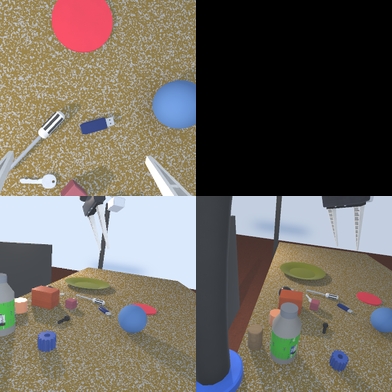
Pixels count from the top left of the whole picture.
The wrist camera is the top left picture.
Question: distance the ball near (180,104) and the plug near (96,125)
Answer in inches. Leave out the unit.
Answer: 4.3

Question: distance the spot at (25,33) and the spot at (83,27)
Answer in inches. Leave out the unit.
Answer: 3.2

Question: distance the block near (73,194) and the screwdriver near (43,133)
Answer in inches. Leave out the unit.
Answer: 3.6

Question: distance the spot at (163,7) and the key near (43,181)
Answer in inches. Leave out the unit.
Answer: 12.4

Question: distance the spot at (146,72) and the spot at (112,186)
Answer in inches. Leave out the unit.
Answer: 7.1

